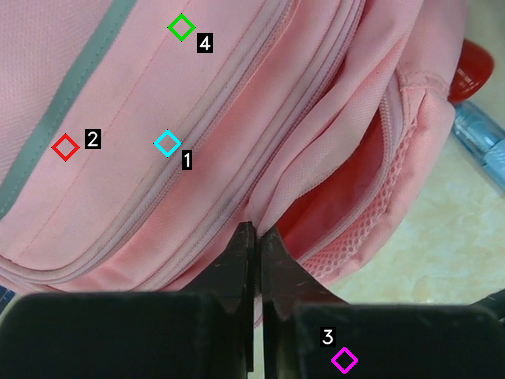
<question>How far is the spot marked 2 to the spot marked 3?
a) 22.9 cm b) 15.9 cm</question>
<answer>b</answer>
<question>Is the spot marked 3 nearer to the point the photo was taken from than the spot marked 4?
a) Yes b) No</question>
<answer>a</answer>
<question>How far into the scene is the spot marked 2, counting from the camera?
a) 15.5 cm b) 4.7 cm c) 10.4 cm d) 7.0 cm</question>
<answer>a</answer>
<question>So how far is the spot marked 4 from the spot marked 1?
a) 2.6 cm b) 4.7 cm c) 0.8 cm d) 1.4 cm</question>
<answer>b</answer>
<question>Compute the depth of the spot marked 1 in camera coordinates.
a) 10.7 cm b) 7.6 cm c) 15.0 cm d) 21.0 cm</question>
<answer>c</answer>
